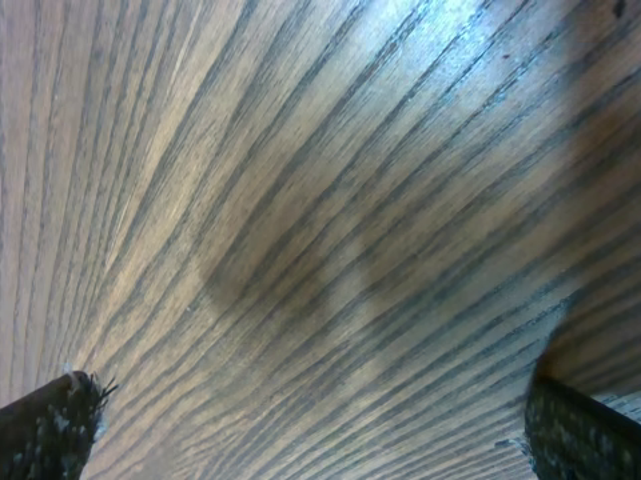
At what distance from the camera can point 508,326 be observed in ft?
0.304

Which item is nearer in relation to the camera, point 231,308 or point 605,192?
point 605,192

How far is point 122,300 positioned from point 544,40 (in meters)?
0.143

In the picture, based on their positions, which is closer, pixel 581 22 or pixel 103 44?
pixel 581 22

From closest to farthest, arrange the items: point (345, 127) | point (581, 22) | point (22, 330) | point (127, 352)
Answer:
point (581, 22) < point (345, 127) < point (127, 352) < point (22, 330)

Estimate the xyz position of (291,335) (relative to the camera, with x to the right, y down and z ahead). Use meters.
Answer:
(-0.008, 0.027, 0.122)

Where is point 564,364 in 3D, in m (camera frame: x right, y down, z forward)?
(0.052, 0.026, 0.091)

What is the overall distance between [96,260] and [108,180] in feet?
0.116

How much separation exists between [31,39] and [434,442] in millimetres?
152

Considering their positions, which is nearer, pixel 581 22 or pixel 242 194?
pixel 581 22

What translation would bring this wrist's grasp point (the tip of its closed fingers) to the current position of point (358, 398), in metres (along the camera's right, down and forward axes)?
(0.011, 0.010, 0.028)

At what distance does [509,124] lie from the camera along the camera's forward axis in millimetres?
74

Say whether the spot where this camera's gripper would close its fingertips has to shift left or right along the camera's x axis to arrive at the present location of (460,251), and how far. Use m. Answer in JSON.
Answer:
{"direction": "right", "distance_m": 0.029}

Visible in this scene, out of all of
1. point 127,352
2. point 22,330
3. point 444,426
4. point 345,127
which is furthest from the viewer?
point 22,330

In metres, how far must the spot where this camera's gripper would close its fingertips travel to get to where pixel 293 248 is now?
0.035

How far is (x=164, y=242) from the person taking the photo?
0.126 meters

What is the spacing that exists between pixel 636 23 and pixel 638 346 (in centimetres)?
5.8

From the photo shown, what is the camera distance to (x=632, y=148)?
0.069m

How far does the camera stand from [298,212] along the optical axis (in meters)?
0.102

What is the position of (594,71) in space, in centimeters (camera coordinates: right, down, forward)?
(4.2, -2.6, 6.6)

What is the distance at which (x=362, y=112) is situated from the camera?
0.084 metres

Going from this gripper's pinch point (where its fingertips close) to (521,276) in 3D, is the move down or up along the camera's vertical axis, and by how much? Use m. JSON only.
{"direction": "up", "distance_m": 0.027}

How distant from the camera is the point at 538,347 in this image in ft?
0.301

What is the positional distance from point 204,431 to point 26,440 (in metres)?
0.107

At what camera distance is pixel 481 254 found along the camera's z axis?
0.088 m

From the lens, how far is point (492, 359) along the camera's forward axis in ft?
0.322

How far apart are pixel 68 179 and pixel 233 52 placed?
0.075 metres
